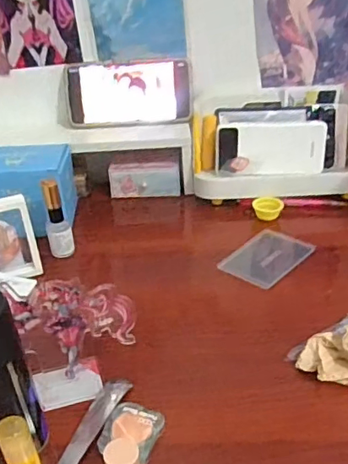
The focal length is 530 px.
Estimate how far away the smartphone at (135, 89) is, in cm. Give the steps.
Edge pixels: (67, 97), (190, 90)
True size across the line of sight ≈ 16.6 cm
Size in the image = √((190 - 67)² + (97 - 90)²) = 123 px
Depth = focal length · true size / size in the image = 530 · 16.6 / 123 = 71.5 cm
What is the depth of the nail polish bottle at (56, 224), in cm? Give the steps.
Edge pixels: (50, 180), (63, 258)
True size across the line of sight ≈ 9.0 cm
Size in the image = √((63 - 50)² + (258 - 180)²) = 79 px
Depth = focal length · true size / size in the image = 530 · 9.0 / 79 = 60.4 cm
